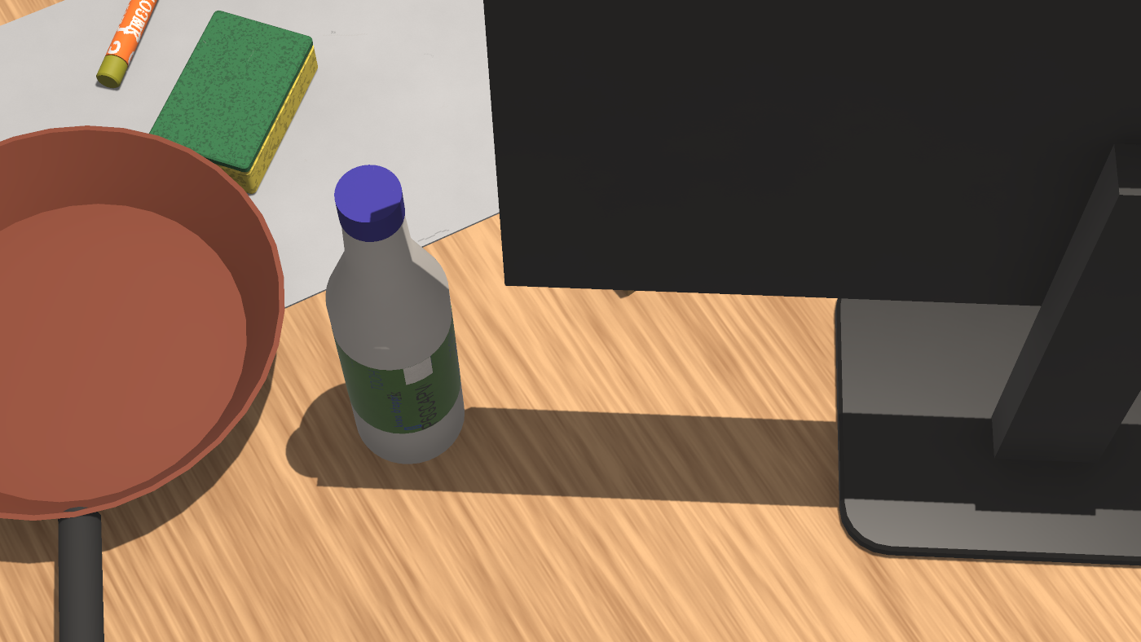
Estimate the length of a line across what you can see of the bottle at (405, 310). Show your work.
True size ≈ 5.8 cm
Edges: (331, 328), (449, 300)
Apparent size = √((449 - 331)² + (328 - 300)²) = 121 px
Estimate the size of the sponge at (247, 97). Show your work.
True size ≈ 6.9 cm
Edges: (185, 64), (290, 121)
Apparent size = √((290 - 185)² + (121 - 64)²) = 119 px
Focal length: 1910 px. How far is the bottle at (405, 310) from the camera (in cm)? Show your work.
Distance from the camera = focal length × true size / apparent size = 1910 × 5.8 / 121 = 91.6 cm
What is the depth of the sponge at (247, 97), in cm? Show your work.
Distance from the camera = focal length × true size / apparent size = 1910 × 6.9 / 119 = 110.7 cm
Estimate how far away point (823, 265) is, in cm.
90.1
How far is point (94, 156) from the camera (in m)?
1.090
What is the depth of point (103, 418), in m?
1.043
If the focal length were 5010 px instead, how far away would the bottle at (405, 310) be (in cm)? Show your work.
Distance from the camera = focal length × true size / apparent size = 5010 × 5.8 / 121 = 240.1 cm
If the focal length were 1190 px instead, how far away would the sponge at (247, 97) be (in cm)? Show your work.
Distance from the camera = focal length × true size / apparent size = 1190 × 6.9 / 119 = 69.0 cm
